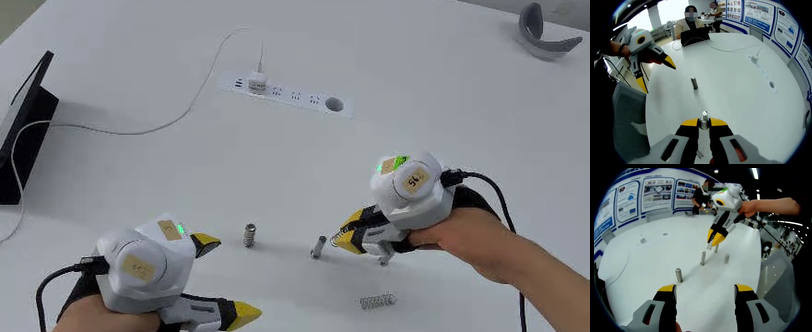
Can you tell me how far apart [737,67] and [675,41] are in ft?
1.96

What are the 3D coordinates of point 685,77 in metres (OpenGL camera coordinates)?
(-0.077, 0.030, -0.290)

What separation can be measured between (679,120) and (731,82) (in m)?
0.23

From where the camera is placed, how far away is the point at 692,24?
750mm

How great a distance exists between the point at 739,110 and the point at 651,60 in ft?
1.12

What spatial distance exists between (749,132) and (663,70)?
460 millimetres

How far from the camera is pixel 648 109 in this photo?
214mm

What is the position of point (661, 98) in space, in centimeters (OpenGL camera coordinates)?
(-16.8, -5.4, -24.1)

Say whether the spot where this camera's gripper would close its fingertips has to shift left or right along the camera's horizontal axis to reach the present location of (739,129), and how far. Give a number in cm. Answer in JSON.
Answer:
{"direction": "right", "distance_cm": 10.2}

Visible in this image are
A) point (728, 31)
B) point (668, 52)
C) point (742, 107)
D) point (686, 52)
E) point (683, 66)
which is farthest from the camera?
point (728, 31)

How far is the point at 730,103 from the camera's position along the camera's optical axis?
8.63 inches

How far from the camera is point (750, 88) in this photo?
24.3cm

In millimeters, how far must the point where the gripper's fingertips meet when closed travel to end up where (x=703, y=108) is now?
93

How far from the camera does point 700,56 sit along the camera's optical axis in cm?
36.5

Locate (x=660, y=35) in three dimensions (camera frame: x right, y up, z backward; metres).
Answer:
(-2.520, 2.810, -2.831)

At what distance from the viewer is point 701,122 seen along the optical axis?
4.02 inches

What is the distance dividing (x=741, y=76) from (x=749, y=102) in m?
0.12

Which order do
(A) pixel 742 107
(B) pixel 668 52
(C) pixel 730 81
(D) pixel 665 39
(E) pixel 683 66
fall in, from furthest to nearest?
(D) pixel 665 39, (B) pixel 668 52, (E) pixel 683 66, (C) pixel 730 81, (A) pixel 742 107

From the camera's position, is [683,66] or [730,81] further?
[683,66]

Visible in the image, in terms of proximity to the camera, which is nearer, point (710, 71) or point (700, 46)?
point (710, 71)

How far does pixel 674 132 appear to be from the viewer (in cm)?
17.4

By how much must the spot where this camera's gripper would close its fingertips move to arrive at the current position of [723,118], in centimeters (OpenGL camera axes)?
(5.3, -4.2, -6.9)

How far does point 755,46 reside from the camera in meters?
0.45

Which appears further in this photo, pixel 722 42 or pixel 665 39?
pixel 665 39

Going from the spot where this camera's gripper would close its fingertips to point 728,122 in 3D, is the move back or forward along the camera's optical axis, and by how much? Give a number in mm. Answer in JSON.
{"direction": "forward", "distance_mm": 61}

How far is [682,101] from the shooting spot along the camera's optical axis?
0.23 meters

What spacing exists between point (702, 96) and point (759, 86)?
24.4 cm
